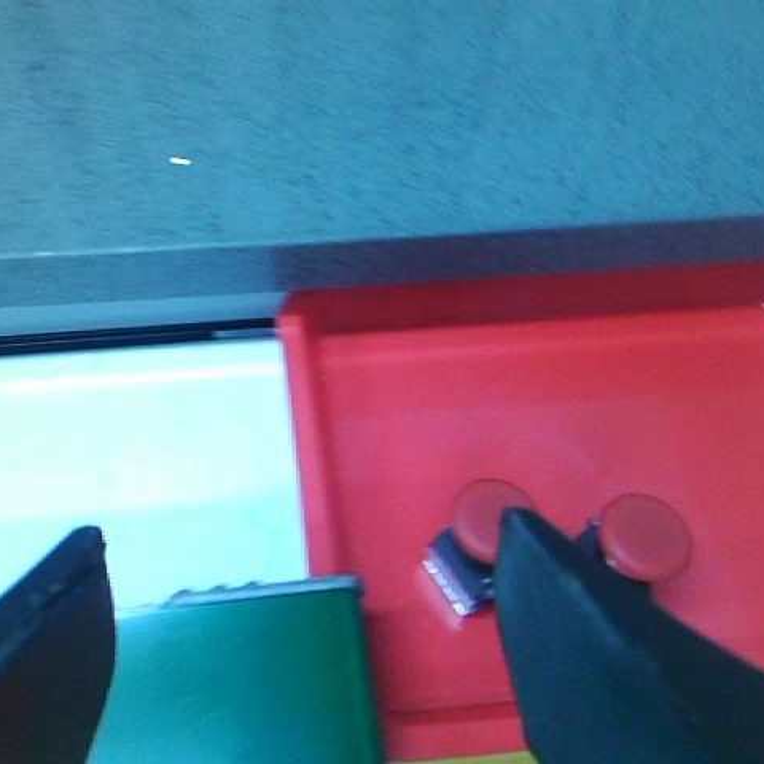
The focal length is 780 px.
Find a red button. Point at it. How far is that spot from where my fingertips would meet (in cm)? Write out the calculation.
Where the fingertips would meet: at (315, 578), depth ≈ 11.7 cm
Red button: at (645, 537), depth ≈ 32.7 cm
Forward = object depth − fingertip depth = 32.7 − 11.7 = 21.0 cm
Right of the fingertips ≈ 14.2 cm
Down from the fingertips ≈ 4.0 cm
Straight-line distance = √(forward² + right² + down²) = √(21.0² + 14.2² + 4.0²) = 25.7 cm
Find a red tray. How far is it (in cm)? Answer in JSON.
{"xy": [581, 389], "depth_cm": 45.5}
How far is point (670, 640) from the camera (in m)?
0.078
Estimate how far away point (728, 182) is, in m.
0.418
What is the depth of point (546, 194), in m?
0.412
